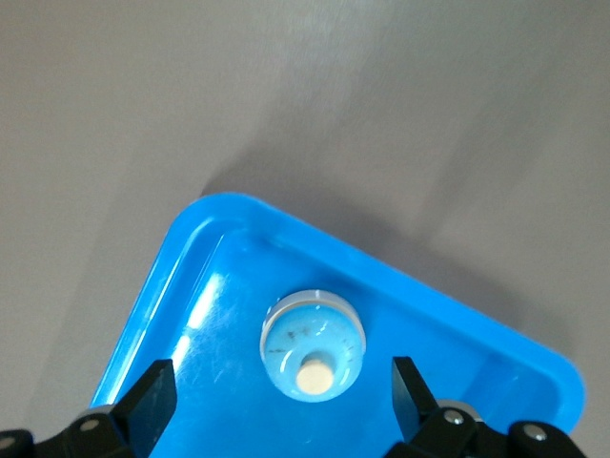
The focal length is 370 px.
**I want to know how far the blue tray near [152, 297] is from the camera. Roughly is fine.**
193mm

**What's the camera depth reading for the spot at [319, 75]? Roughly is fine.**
202mm

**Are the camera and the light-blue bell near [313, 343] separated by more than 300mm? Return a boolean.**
false

